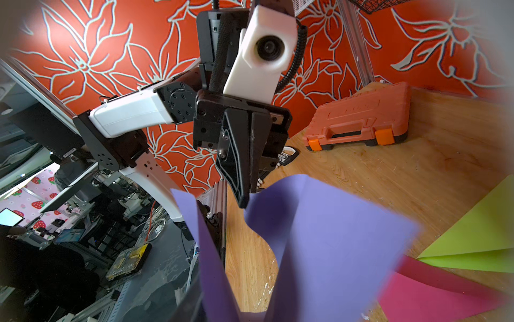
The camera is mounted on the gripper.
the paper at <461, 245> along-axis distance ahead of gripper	0.123 m
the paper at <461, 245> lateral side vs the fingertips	right
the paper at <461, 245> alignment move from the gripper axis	0.307 m to the right, 0.138 m down
